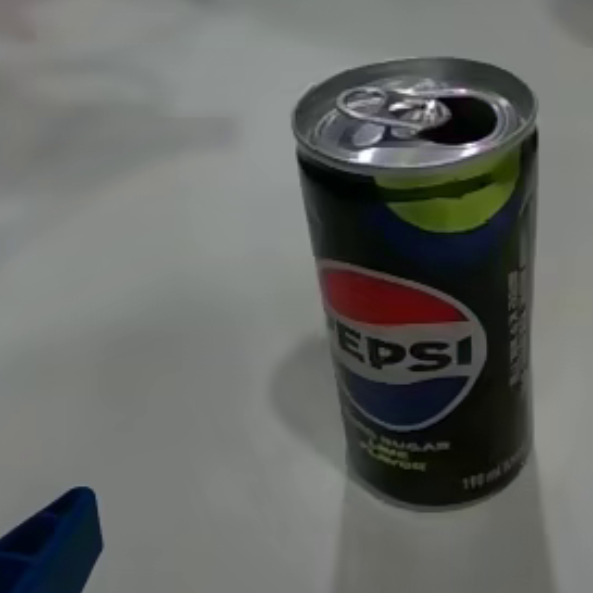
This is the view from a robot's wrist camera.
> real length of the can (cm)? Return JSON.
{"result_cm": 11.1}
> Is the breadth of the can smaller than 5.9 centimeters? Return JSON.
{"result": true}
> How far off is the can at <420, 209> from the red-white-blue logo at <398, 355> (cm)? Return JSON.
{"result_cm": 3.8}
